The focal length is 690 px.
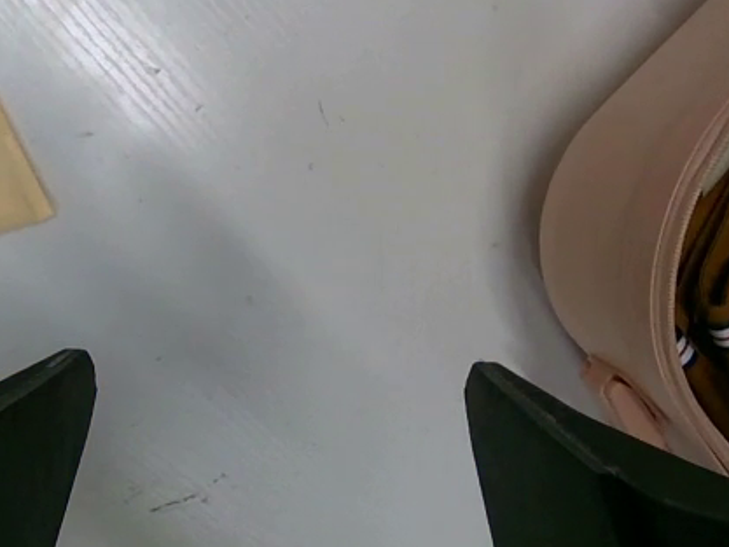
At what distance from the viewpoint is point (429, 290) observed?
14.00 inches

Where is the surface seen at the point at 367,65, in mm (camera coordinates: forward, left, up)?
(316, -1, 94)

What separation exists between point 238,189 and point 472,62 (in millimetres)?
128

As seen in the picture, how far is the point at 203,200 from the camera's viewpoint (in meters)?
0.301

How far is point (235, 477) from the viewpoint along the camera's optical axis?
339 mm

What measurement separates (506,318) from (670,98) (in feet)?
0.460

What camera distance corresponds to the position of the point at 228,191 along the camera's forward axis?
0.304 m

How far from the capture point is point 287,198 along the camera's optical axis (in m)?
0.316

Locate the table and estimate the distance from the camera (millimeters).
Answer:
(138,51), 277 millimeters

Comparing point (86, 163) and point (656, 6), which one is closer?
point (86, 163)

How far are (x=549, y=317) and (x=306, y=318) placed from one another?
141mm

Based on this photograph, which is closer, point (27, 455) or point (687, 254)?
point (27, 455)

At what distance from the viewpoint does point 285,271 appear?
1.061 feet

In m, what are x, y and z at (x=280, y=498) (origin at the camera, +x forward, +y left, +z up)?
(0.352, 0.044, -0.117)

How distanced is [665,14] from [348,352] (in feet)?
0.784

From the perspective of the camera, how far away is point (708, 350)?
33.2 centimetres

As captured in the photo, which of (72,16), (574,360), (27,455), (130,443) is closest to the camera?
(27,455)

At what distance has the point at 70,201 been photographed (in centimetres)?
28.0
